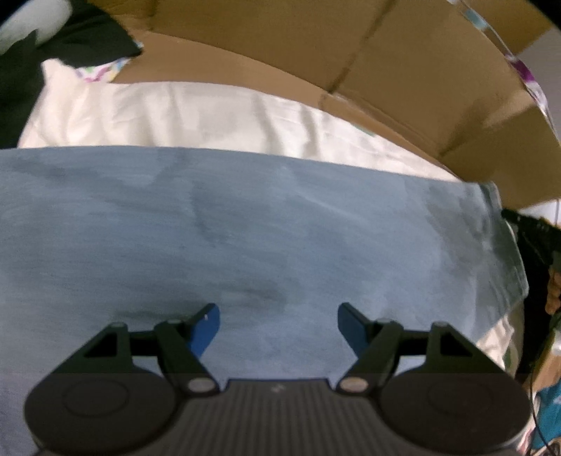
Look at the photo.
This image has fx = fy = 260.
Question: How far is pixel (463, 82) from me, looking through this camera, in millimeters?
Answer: 254 millimeters

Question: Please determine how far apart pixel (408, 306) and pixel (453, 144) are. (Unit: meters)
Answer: 0.312 meters

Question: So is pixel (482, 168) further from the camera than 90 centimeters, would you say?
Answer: no

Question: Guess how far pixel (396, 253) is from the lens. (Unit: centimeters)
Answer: 27.0 centimeters

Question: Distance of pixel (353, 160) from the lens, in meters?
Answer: 0.293 meters

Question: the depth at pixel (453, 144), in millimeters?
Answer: 360 millimeters

